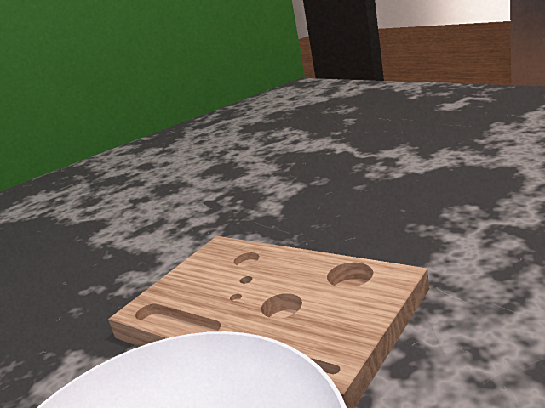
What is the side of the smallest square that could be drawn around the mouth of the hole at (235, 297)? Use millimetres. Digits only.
7
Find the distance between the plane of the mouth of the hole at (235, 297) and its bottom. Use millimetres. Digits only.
3
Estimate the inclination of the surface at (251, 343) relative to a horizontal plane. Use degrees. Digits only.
66
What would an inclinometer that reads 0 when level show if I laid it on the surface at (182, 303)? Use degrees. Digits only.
0
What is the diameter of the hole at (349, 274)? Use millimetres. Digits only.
27
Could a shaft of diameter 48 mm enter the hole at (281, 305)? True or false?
False
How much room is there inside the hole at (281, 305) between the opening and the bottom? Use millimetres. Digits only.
11
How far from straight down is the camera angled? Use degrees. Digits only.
66
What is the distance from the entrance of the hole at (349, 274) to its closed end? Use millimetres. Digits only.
12
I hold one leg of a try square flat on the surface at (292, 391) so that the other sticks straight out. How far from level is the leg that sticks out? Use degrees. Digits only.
43
